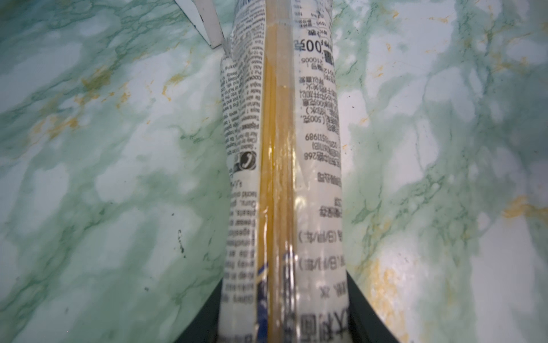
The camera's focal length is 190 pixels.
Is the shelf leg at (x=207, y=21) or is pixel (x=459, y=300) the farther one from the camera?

shelf leg at (x=207, y=21)

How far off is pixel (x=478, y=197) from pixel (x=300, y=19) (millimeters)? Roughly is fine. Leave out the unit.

146

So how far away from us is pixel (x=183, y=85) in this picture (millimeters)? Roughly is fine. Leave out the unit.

145

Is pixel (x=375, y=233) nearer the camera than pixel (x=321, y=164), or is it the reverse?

pixel (x=321, y=164)

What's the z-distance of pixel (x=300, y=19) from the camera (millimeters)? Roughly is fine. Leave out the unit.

104

